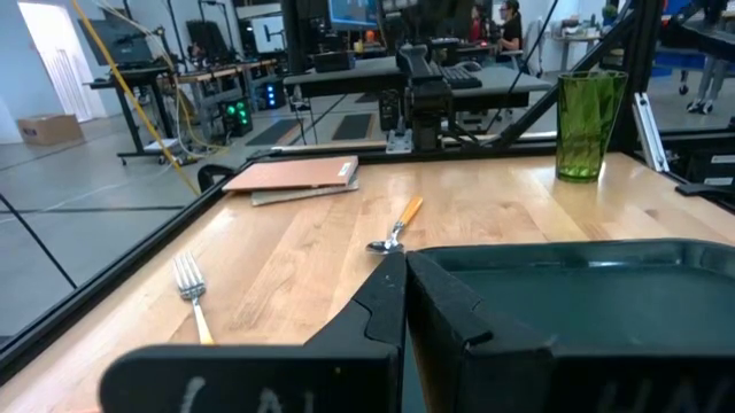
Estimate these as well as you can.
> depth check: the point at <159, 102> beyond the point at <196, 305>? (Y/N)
Y.
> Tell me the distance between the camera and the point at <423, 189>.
About 607 millimeters.
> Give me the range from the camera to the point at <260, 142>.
About 4137 millimeters.
